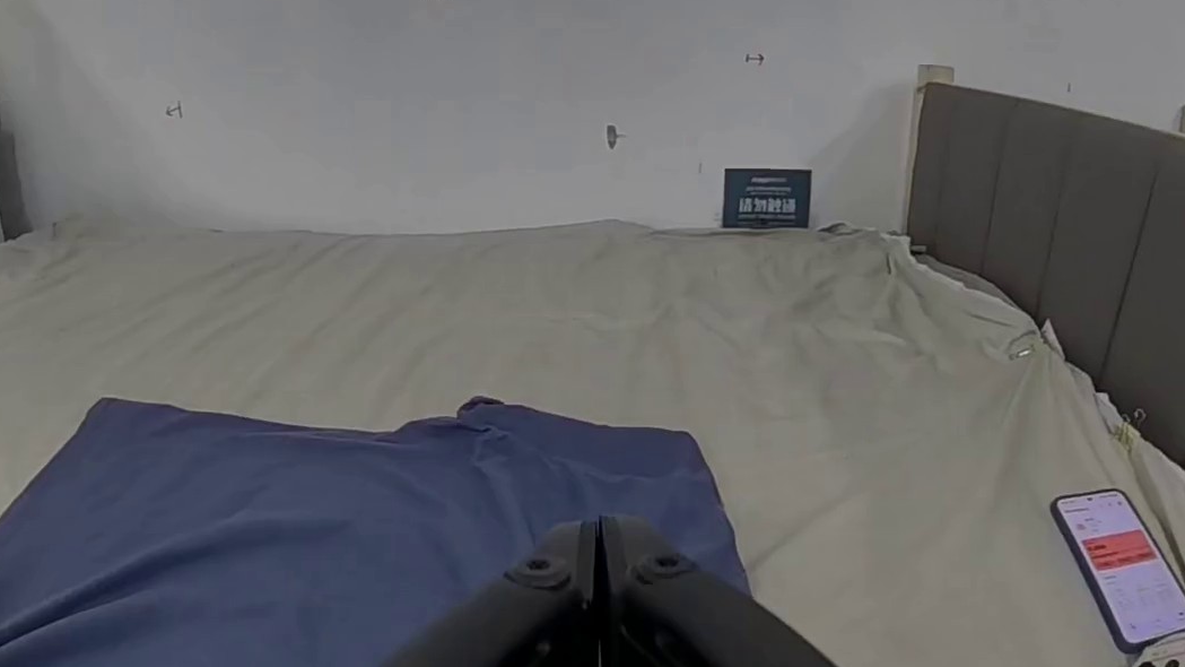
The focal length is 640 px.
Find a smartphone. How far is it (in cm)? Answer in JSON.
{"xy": [1131, 580], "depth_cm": 33.6}
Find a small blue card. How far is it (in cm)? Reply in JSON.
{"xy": [755, 193], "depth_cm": 125.1}
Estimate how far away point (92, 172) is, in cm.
125.5
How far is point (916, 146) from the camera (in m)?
1.10
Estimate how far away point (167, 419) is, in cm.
54.3
